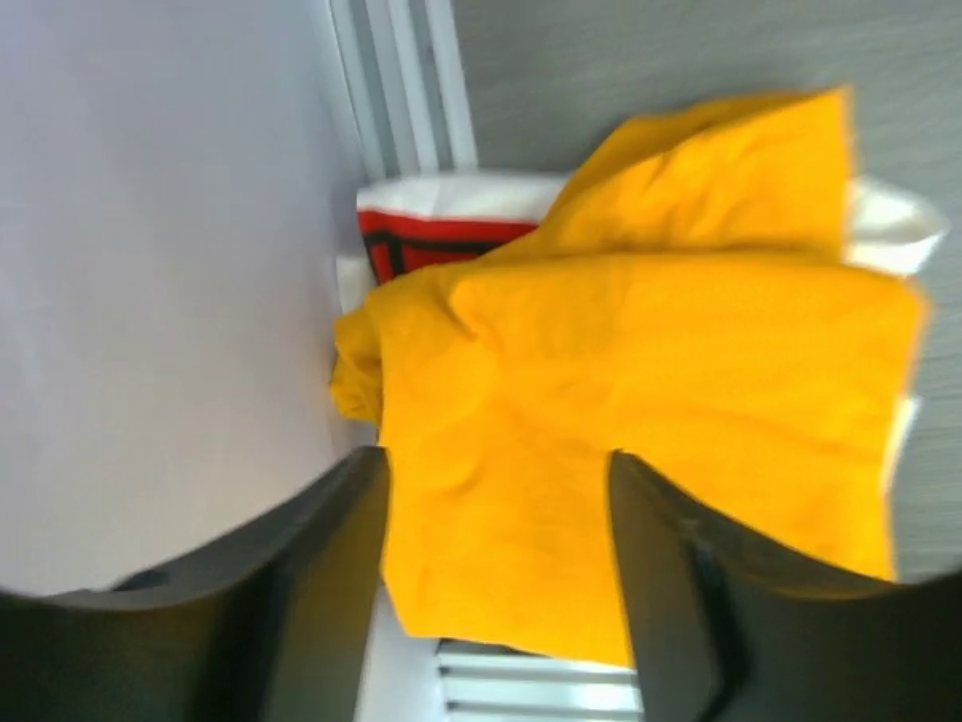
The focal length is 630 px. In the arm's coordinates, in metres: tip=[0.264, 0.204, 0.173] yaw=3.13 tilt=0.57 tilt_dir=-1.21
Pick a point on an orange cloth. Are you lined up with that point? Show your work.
Orange cloth: at (680, 322)
Where the gripper would land: (560, 344)
Offset right in the picture: about 0.044 m
Offset up in the picture: about 0.014 m
Picture right, in the arm's axes = (cos(yaw), sin(yaw)) = (cos(3.13), sin(3.13)) = (-1.000, 0.012)
Picture up, in the arm's axes = (-sin(yaw), cos(yaw)) = (-0.012, -1.000)
Move = offset right * picture right + offset up * picture up = 0.044 * (-1.000, 0.012) + 0.014 * (-0.012, -1.000) = (-0.044, -0.013) m
Goal = tip + move = (0.264, 0.204) + (-0.044, -0.013) = (0.220, 0.191) m
Distance to move = sqrt((-0.044)^2 + (-0.013)^2) = 0.046 m
Lined up (within 0.02 m)? 0.046 >= 0.02, so no
